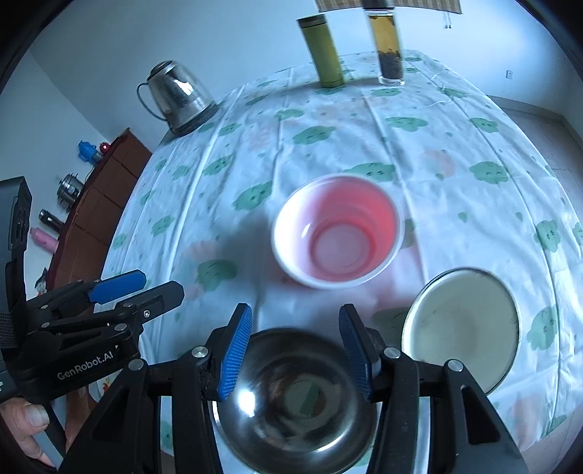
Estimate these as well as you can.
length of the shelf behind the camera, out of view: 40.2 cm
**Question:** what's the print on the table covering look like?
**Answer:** green blotchy shapes on pale blue

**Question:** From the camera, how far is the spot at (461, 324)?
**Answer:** ~155 mm

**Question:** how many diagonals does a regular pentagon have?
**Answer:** five

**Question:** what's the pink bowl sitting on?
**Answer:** The pink bowl is sitting on a cloth-covered table.

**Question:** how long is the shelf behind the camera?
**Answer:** The shelf behind the camera is 40.2 cm long.

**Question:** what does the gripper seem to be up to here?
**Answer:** It seems to be reaching for the black bowl, maybe to pick it up or move it.

